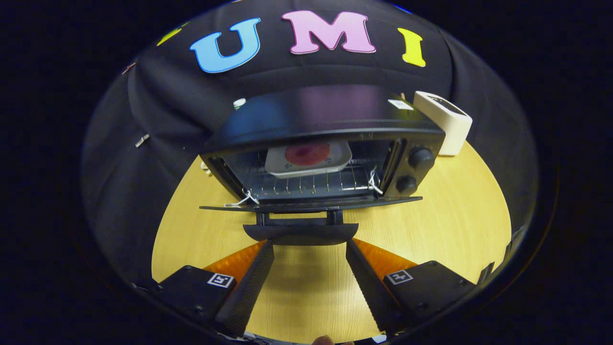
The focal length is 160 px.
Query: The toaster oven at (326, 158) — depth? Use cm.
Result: 27.8 cm
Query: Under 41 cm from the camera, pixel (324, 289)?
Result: yes
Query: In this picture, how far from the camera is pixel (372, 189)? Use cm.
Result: 23.1 cm
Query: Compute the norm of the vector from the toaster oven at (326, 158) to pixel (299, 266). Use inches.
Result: 8.7 in
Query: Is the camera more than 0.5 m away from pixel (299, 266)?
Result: no
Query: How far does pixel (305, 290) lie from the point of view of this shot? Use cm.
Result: 18.7 cm
